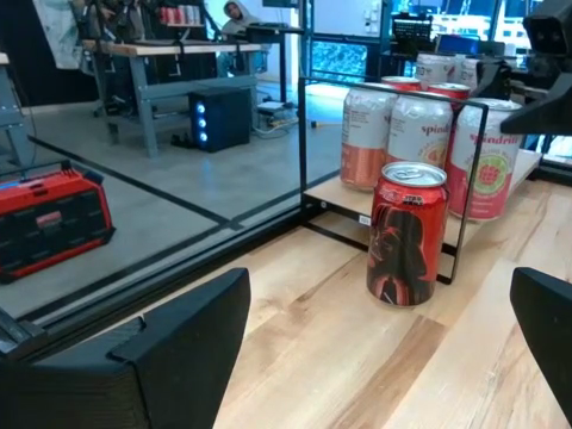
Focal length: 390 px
the red can located at column 409, row 210-the white Spindrift can located at column 370, row 103 closer to camera: The red can.
the red can located at column 409, row 210_width: 6 centimetres.
object width the white Spindrift can located at column 370, row 103: 5 centimetres.
physical length of the white Spindrift can located at column 370, row 103: 12 centimetres.
the red can located at column 409, row 210 end-to-end length: 13 centimetres.
